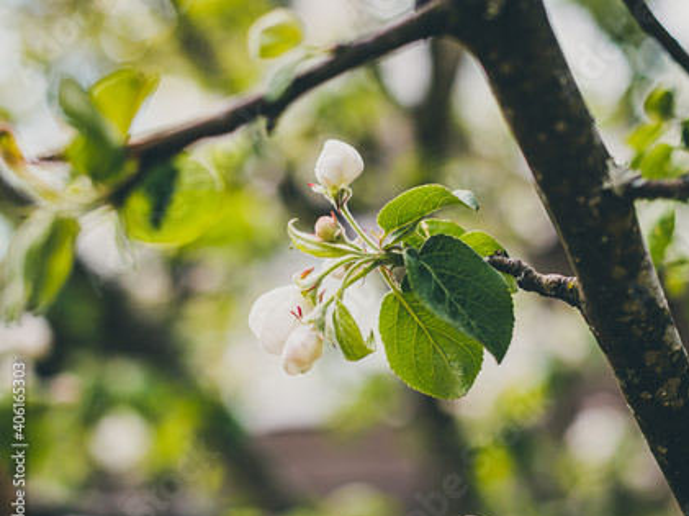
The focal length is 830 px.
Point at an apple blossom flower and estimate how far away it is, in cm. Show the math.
Pixel: (277, 316)
Endpoints: (261, 344), (297, 287)
Span in pixels = sqrt((297 - 261)**2 + (344 - 287)**2) = 67 px
Real span ~ 2.1 cm
Distance = focal length * real span / span in pixels = 830 * 2.1 / 67 = 26.0 cm
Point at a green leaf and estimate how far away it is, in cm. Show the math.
Pixel: (463, 290)
Endpoints: (423, 248), (509, 341)
Span in pixels = sqrt((509 - 423)**2 + (341 - 248)**2) = 127 px
Real span ~ 3.4 cm
Distance = focal length * real span / span in pixels = 830 * 3.4 / 127 = 22.2 cm
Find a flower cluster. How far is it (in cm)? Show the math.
Pixel: (303, 298)
Endpoints: (285, 369), (349, 144)
Span in pixels = sqrt((349 - 285)**2 + (369 - 144)**2) = 234 px
Real span ~ 7.0 cm
Distance = focal length * real span / span in pixels = 830 * 7.0 / 234 = 24.8 cm
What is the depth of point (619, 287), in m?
0.219
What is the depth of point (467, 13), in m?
0.208
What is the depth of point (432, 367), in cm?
24.6
